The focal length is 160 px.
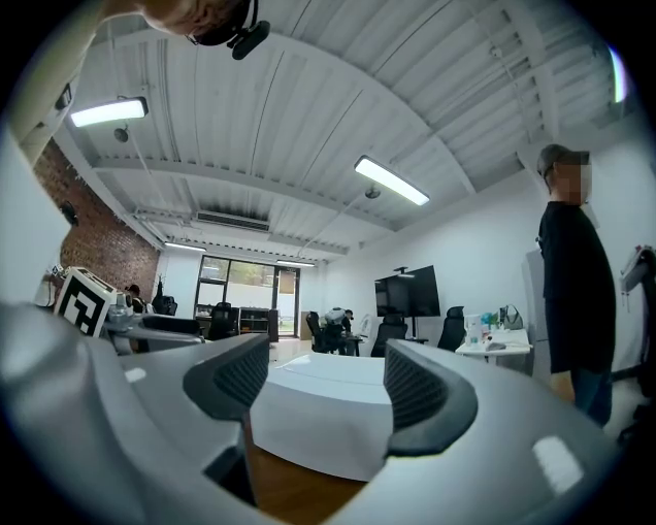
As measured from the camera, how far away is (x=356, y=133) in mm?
1433

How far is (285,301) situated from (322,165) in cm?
327.0

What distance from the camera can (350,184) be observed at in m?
2.15

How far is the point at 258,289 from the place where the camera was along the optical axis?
3.81 metres

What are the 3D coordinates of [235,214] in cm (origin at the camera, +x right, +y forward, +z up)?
(-178.6, 267.6, 92.8)

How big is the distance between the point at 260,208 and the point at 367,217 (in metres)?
1.94

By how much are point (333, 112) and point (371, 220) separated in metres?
1.86

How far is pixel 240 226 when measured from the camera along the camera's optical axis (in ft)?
8.96

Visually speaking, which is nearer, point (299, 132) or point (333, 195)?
point (299, 132)

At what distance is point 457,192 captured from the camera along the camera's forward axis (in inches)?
77.59

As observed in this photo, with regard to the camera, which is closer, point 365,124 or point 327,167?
point 365,124

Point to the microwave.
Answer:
(328, 411)

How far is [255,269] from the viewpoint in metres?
3.90

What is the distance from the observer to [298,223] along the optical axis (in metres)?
2.97

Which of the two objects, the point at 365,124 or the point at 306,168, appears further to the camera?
the point at 306,168

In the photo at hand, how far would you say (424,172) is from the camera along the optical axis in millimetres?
1794

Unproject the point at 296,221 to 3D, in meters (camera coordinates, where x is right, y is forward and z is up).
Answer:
(-0.607, 2.908, 0.795)

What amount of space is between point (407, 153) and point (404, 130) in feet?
0.93
